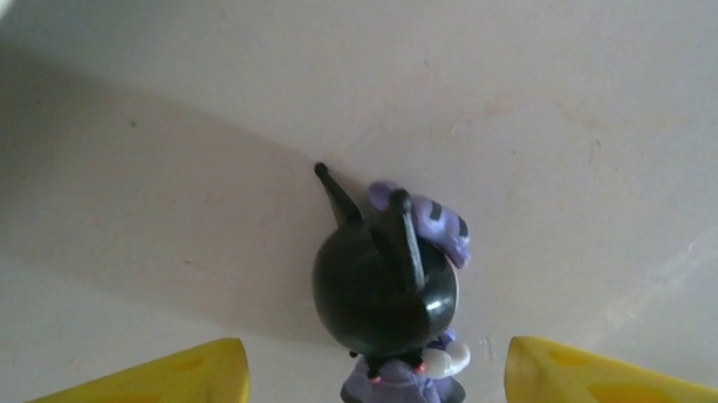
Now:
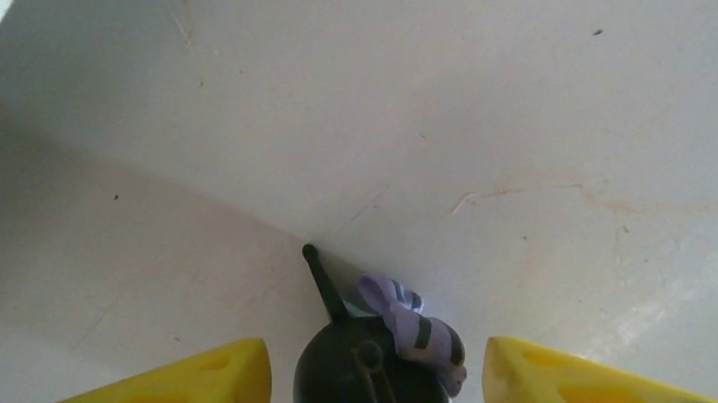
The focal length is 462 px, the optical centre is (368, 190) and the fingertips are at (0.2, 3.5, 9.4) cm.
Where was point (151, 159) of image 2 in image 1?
[169, 87]
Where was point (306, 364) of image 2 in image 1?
[322, 257]
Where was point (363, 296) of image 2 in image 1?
[373, 203]
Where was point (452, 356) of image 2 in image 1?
[460, 231]
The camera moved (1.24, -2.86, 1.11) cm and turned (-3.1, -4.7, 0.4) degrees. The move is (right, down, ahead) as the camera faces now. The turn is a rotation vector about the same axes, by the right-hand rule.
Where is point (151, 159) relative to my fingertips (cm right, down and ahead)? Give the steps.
In image 1: (169, 87)
Lens distortion: small
Without the rotation = (169, 87) rotated by (3.1, 4.7, -0.4) degrees = (209, 65)
Shift in y = 65 - 159 = -94 px
Pixels from centre = 65 - 190 = -125 px
Depth = (focal length * move down - pixels from centre * move ahead) / shift = (462 * (-2.86) - (-125) * 1.11) / (-94) = (-1321.32 - (-138.75)) / (-94) = -1182.57 / (-94) = 12.6 cm
Right of the camera = (x - centre x) * depth / focal length = (151 - 368) * 12.6 / 462 = -5.9 cm
Down from the camera = (y - centre y) * depth / focal length = (159 - 190) * 12.6 / 462 = -0.8 cm
Offset = (right, down, depth) - fingertips = (-5.9, -0.8, 12.6) - (0.2, 3.5, 9.4) = (-6.1, -4.3, 3.2) cm
Would the fingertips close on that exact spot? no
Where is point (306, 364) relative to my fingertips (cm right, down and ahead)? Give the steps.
In image 1: (322, 257)
Lens distortion: small
Without the rotation = (322, 257) rotated by (3.1, 4.7, -0.4) degrees = (361, 232)
Shift in y = 232 - 364 = -132 px
Pixels from centre = 232 - 190 = 42 px
Depth = (focal length * move down - pixels from centre * move ahead) / shift = (462 * (-2.86) - 42 * 1.11) / (-132) = (-1321.32 - 46.62) / (-132) = -1367.94 / (-132) = 10.4 cm
Right of the camera = (x - centre x) * depth / focal length = (306 - 368) * 10.4 / 462 = -1.4 cm
Down from the camera = (y - centre y) * depth / focal length = (364 - 190) * 10.4 / 462 = 3.9 cm
Offset = (right, down, depth) - fingertips = (-1.4, 3.9, 10.4) - (0.2, 3.5, 9.4) = (-1.6, 0.4, 1.0) cm
Would the fingertips close on that exact spot? maybe
